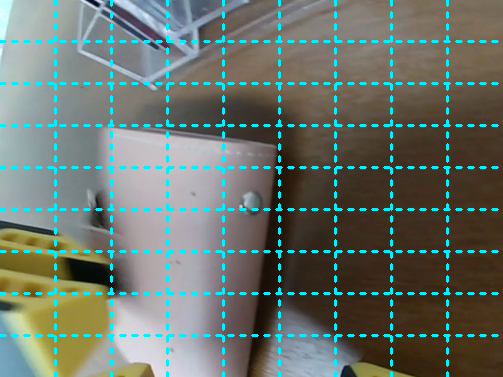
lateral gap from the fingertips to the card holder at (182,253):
left: 2.6 cm
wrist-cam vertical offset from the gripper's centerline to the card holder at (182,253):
up: 2.0 cm
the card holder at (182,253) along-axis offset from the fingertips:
2.9 cm
